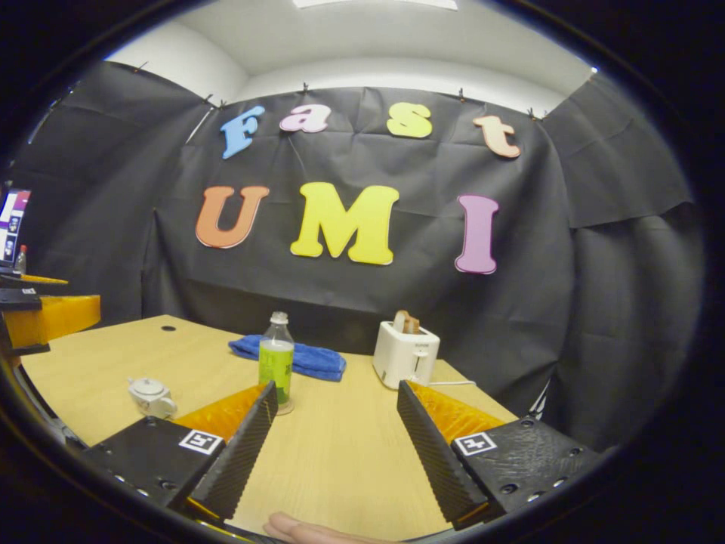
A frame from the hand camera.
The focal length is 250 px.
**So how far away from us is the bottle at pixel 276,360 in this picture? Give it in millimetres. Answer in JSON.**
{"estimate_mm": 366}

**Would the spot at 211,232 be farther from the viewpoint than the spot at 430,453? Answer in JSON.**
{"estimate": true}

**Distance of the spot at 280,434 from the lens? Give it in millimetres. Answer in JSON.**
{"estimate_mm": 293}

